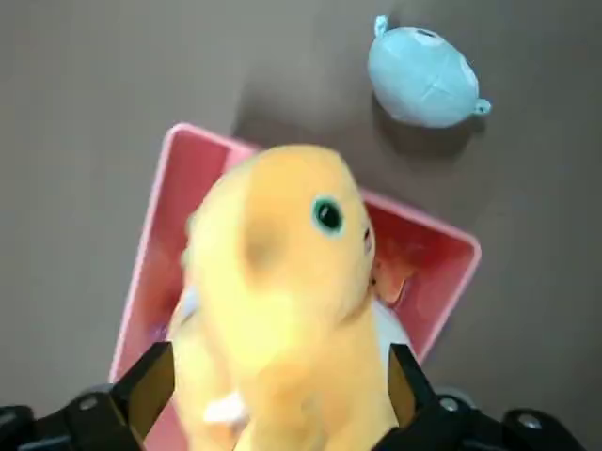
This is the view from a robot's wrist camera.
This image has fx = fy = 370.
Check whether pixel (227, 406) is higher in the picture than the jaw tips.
no
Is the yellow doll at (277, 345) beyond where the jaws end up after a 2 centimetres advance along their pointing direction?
yes
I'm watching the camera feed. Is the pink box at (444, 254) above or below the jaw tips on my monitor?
above
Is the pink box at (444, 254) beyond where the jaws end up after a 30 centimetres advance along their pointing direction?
no
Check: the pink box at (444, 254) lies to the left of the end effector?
no
